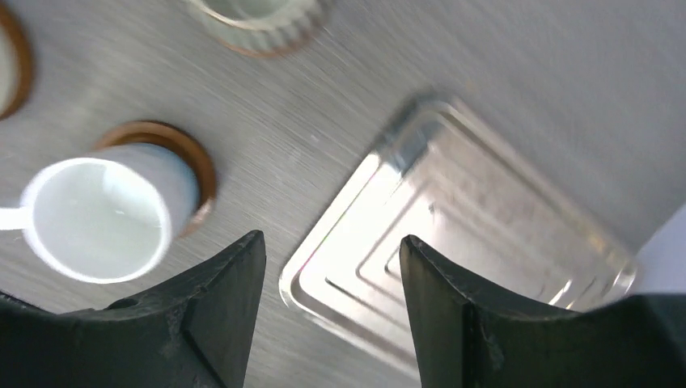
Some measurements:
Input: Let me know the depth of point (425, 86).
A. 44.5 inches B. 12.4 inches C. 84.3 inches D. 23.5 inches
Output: B
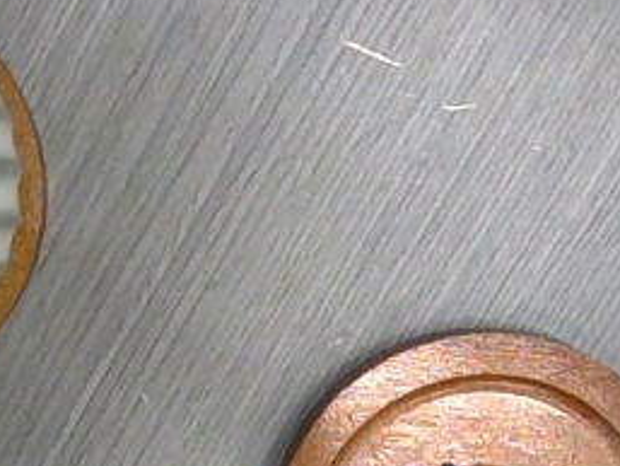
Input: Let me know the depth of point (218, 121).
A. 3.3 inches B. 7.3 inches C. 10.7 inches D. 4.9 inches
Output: C
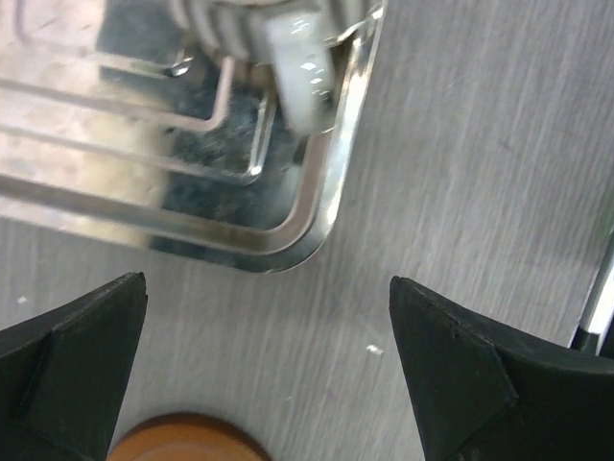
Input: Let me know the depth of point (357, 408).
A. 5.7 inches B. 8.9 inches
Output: B
